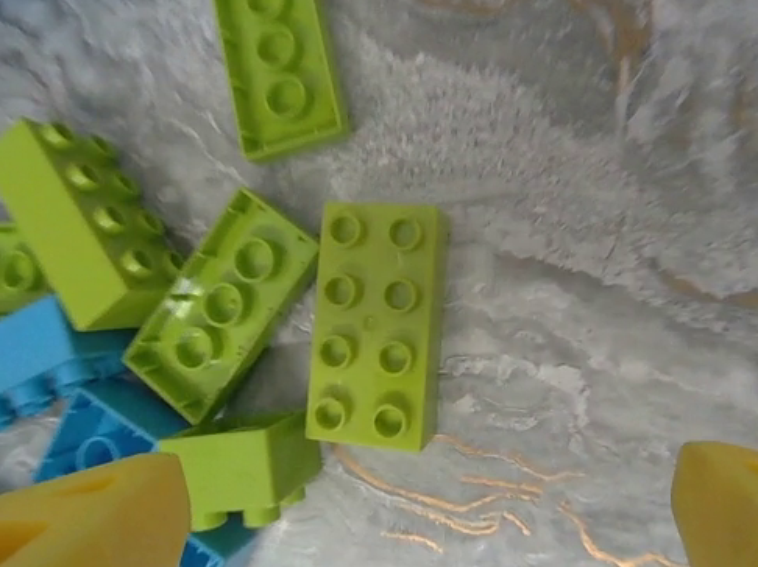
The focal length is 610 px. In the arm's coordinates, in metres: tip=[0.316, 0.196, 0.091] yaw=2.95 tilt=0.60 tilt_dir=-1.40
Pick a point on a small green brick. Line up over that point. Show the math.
Small green brick: pixel (244, 472)
Where the gripper would land: (497, 405)
Gap right in the image ≈ -0.060 m
Gap up in the image ≈ -0.013 m
Image right, in the arm's axes = (cos(yaw), sin(yaw)) = (cos(2.95), sin(2.95)) = (-0.982, 0.190)
Image up, in the arm's axes = (-sin(yaw), cos(yaw)) = (-0.190, -0.982)
Move = gap right × image right + gap up × image up = -0.060 × (-0.982, 0.190) + (-0.013) × (-0.190, -0.982) = (0.061, 0.001) m
Target = tip + move = (0.316, 0.196) + (0.061, 0.001) = (0.377, 0.197) m
Length of the move = √(0.061² + 0.001²) = 0.061 m
Lined up before moving (within 0.02 m)? 0.061 ≥ 0.02, so no
